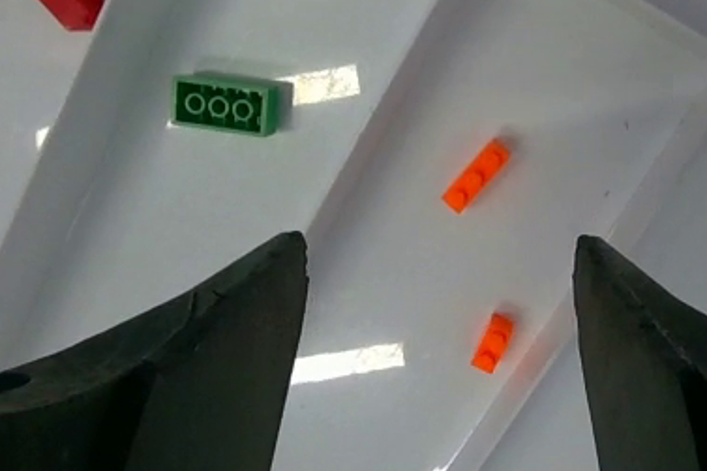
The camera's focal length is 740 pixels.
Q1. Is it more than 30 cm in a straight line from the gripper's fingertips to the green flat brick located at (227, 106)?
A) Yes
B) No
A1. B

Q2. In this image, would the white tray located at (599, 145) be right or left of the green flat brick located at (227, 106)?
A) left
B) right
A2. B

